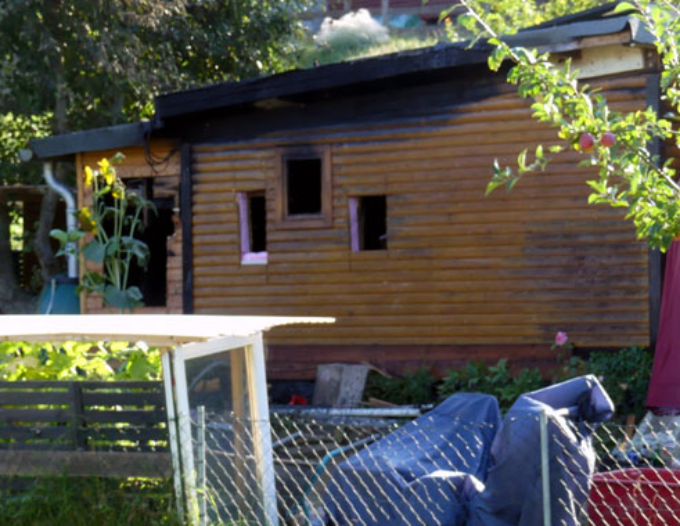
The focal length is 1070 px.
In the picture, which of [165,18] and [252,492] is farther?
[165,18]

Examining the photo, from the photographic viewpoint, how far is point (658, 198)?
588 centimetres

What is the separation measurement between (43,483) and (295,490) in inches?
109

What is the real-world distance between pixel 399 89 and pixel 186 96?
2.64 m

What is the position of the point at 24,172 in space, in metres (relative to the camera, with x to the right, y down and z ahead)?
(-6.33, -1.82, 21.37)

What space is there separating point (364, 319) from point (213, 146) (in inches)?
119

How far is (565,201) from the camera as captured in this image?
1201cm

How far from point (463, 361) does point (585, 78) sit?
3.53 meters

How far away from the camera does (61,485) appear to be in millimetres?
6498

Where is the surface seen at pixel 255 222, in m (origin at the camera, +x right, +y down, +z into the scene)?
(-1.14, -0.55, 14.39)

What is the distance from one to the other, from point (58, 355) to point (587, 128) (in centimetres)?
397

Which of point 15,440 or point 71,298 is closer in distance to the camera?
point 15,440

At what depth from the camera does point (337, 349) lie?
43.3 ft

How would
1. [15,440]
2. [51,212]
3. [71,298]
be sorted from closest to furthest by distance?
1. [15,440]
2. [71,298]
3. [51,212]

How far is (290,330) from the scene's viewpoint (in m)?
13.4

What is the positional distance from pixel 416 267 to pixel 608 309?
90.8 inches

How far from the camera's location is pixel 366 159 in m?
13.0

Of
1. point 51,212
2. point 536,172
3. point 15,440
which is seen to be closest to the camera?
point 15,440

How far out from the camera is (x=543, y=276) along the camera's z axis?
12.2 m

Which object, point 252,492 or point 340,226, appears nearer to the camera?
point 252,492

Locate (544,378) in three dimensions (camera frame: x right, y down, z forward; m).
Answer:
(2.31, 1.30, 12.06)

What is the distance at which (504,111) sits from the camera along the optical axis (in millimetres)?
12245

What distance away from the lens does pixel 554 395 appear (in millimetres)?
7027
